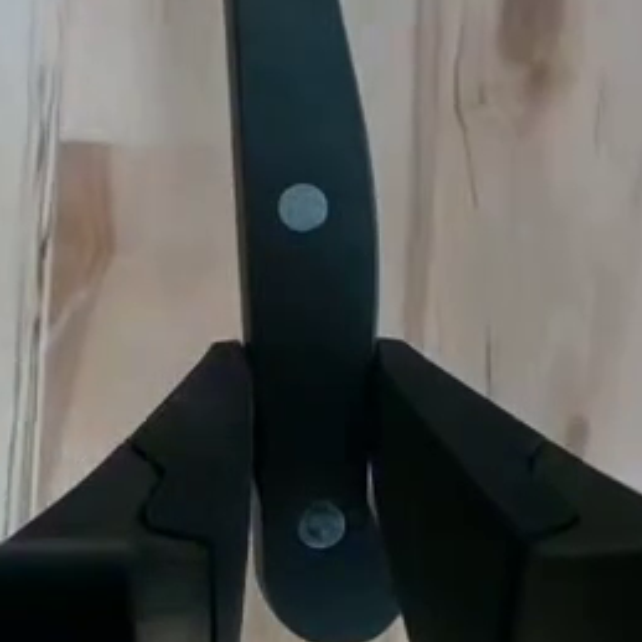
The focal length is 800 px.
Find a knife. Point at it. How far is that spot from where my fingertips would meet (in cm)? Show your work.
Where the fingertips would meet: pixel (319, 371), depth ≈ 10.9 cm
Knife: pixel (301, 159), depth ≈ 9.8 cm
Forward = object depth − fingertip depth = 9.8 − 10.9 = -1.1 cm
Right of the fingertips ≈ -0.3 cm
Down from the fingertips ≈ -2.8 cm
Total distance = √(forward² + right² + down²) = √((-1.1)² + (-0.3)² + (-2.8)²) = 3.0 cm
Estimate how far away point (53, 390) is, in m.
0.179
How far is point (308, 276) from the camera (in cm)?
9.8
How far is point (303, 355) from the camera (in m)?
0.097
